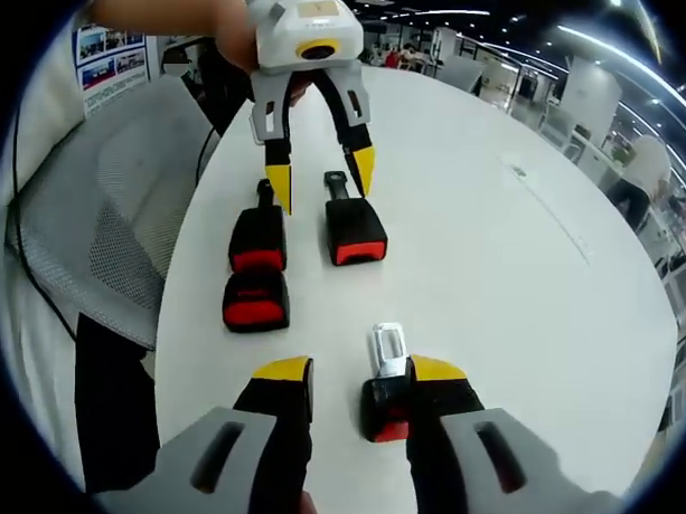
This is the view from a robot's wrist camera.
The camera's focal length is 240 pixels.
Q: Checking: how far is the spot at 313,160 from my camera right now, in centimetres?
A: 35.5cm
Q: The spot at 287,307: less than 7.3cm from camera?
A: no
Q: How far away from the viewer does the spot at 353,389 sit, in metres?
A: 0.151m
